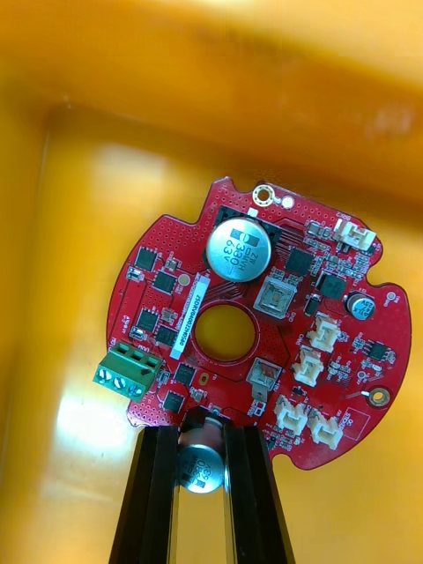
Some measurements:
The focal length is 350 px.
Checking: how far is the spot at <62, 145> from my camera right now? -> 10.1 cm
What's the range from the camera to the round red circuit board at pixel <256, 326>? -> 10.9 cm
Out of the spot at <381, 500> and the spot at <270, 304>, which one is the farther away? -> the spot at <381, 500>
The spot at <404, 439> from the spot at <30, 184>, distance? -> 15.4 cm
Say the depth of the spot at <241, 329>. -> 10.9 cm
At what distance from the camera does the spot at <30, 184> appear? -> 10.0 cm
